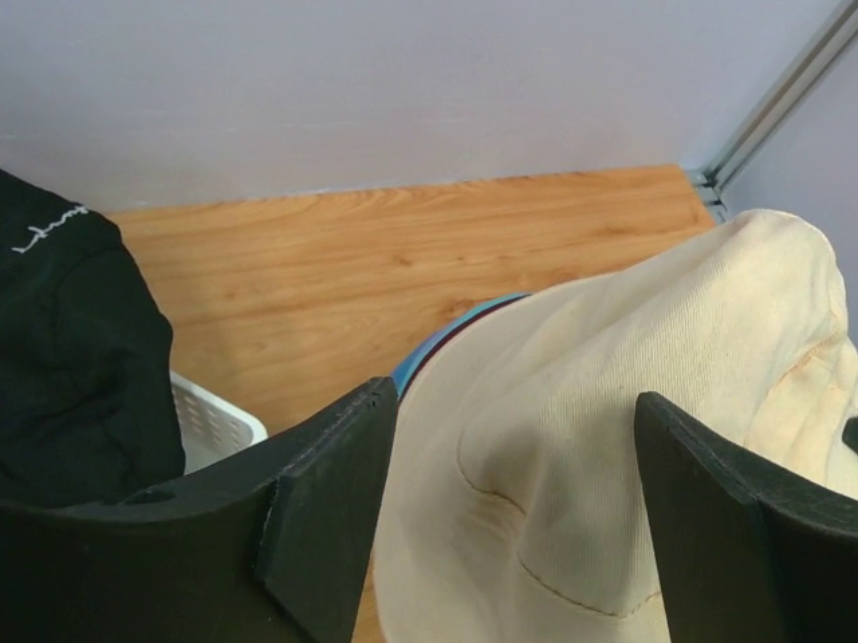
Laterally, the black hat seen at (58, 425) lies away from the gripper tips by 25 centimetres left.
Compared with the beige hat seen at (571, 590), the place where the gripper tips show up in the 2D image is higher.
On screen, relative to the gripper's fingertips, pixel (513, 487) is lower.
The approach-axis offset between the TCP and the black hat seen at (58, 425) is 7 centimetres.
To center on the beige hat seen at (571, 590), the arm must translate right.
